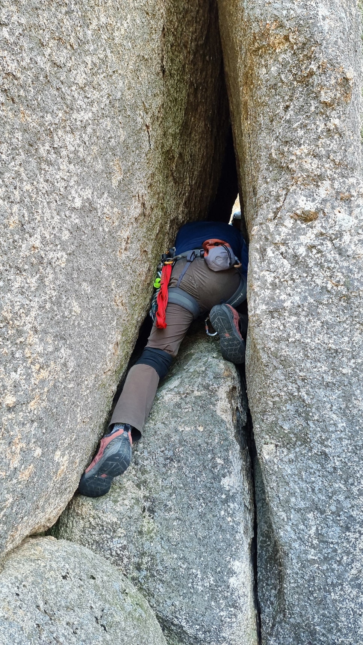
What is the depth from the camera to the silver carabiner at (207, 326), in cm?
391.8
